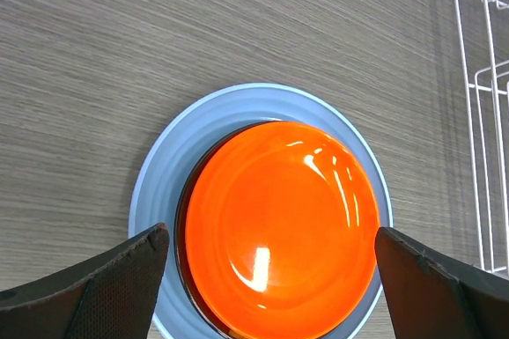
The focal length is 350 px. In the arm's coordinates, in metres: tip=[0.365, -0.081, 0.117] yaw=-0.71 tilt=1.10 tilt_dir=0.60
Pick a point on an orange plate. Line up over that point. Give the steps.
Orange plate: at (283, 223)
Going straight down, the gripper lands at: (220, 236)
Gap right in the picture ≈ 0.047 m
Gap up in the picture ≈ 0.009 m
Picture right, in the arm's axes = (cos(yaw), sin(yaw)) = (cos(-0.71), sin(-0.71)) = (0.758, -0.652)
Picture up, in the arm's axes = (-sin(yaw), cos(yaw)) = (0.652, 0.758)
Move = gap right · picture right + gap up · picture up = 0.047 · (0.758, -0.652) + 0.009 · (0.652, 0.758) = (0.041, -0.024) m
Target = tip + move = (0.365, -0.081) + (0.041, -0.024) = (0.406, -0.105) m
Length of the move = √(0.041² + (-0.024)²) = 0.048 m
Lined up before the move (within 0.02 m)? 0.048 ≥ 0.02, so no
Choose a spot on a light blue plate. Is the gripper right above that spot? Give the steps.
Light blue plate: at (235, 106)
Going straight down, the gripper lands at: (220, 236)
Gap right in the picture ≈ 0.009 m
Gap up in the picture ≈ 0.087 m
Picture right, in the arm's axes = (cos(yaw), sin(yaw)) = (cos(-0.71), sin(-0.71)) = (0.758, -0.652)
Picture up, in the arm's axes = (-sin(yaw), cos(yaw)) = (0.652, 0.758)
Move = gap right · picture right + gap up · picture up = 0.009 · (0.758, -0.652) + 0.087 · (0.652, 0.758) = (0.064, 0.060) m
Target = tip + move = (0.365, -0.081) + (0.064, 0.060) = (0.429, -0.021) m
Length of the move = √(0.064² + 0.060²) = 0.088 m
Lined up (within 0.02 m)? 0.088 ≥ 0.02, so no
